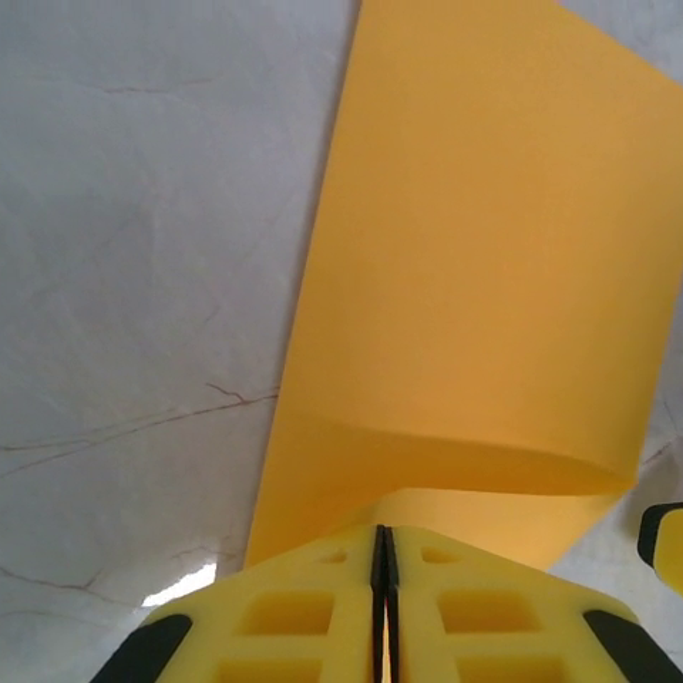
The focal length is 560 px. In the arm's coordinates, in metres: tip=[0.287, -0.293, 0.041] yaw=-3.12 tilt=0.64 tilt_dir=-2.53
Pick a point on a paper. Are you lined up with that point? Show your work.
Paper: pixel (503, 256)
Going straight down, the gripper lands at: (329, 511)
Gap right in the image ≈ 0.042 m
Gap up in the image ≈ 0.050 m
Image right, in the arm's axes = (cos(yaw), sin(yaw)) = (cos(-3.12), sin(-3.12)) = (-1.000, -0.022)
Image up, in the arm's axes = (-sin(yaw), cos(yaw)) = (0.022, -1.000)
Move = gap right * image right + gap up * image up = 0.042 * (-1.000, -0.022) + 0.050 * (0.022, -1.000) = (-0.041, -0.051) m
Goal = tip + move = (0.287, -0.293) + (-0.041, -0.051) = (0.246, -0.344) m
Distance to move = sqrt((-0.041)^2 + (-0.051)^2) = 0.065 m
Lined up (within 0.02 m)? 0.065 >= 0.02, so no
